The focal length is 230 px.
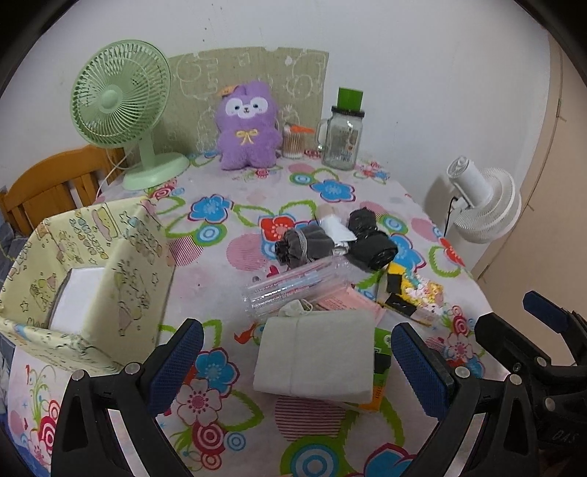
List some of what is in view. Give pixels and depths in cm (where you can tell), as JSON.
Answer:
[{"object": "purple plush toy", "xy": [248, 127], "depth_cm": 39.4}, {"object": "folded white cloth", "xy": [315, 354], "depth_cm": 14.6}, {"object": "pale yellow fabric storage box", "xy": [136, 264], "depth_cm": 14.8}, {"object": "clear plastic pencil case", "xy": [294, 286]}, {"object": "green desk fan", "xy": [123, 106]}, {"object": "flowered tablecloth", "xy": [228, 235], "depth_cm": 28.8}]

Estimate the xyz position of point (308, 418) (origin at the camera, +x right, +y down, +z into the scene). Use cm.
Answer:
(1.0, 12.6, 14.3)

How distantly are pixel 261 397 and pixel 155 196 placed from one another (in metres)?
0.390

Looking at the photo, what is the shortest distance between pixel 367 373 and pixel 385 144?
2.089ft

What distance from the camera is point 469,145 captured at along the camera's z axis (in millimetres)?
562

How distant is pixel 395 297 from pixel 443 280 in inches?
4.42

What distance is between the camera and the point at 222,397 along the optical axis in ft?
0.490

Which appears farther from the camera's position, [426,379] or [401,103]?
[401,103]

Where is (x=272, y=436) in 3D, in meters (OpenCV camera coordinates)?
(-0.018, 0.137, 0.131)

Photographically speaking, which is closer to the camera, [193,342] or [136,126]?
[193,342]

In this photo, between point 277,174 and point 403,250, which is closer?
point 403,250

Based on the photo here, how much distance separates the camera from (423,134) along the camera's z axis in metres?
0.543

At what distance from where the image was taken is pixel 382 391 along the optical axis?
140mm

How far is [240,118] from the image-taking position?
38.7 centimetres

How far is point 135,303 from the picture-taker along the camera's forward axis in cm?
14.3

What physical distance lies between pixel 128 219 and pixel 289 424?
9.32 inches

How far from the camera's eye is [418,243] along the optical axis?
308 mm

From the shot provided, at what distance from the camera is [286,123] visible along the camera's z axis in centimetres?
50.2
